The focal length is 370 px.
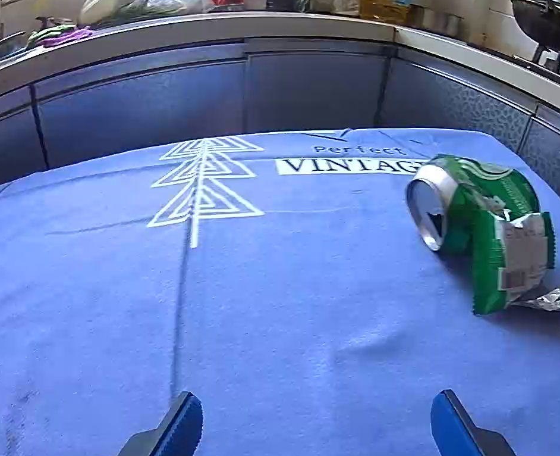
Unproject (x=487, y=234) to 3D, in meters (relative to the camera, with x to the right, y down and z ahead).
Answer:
(0.129, -0.001, 0.203)

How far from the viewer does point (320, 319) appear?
0.197 meters

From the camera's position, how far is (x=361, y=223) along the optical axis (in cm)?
27.0

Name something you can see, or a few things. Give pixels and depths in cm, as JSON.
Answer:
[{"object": "blue tablecloth", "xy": [261, 306], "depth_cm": 20.4}, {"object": "green snack wrapper", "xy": [514, 259], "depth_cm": 19.4}, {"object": "crushed green can", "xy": [463, 202], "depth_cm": 21.2}]

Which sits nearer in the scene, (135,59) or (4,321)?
(4,321)

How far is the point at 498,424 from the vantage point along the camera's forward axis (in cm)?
14.3

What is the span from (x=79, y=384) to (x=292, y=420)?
114 millimetres

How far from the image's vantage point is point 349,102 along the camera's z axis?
0.820 metres

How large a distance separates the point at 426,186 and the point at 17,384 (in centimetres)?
28.2

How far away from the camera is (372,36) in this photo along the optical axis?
0.738 metres

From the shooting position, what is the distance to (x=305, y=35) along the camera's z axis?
668 millimetres

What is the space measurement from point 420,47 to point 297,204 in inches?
25.48

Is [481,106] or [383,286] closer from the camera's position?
[383,286]

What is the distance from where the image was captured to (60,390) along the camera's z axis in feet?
0.507

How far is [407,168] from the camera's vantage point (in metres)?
0.350

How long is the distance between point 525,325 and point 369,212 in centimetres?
14.6

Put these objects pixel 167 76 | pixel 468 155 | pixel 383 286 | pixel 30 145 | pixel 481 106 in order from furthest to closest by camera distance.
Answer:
1. pixel 481 106
2. pixel 167 76
3. pixel 30 145
4. pixel 468 155
5. pixel 383 286

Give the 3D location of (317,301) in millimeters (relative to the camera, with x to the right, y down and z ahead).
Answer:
(22, 43, 208)
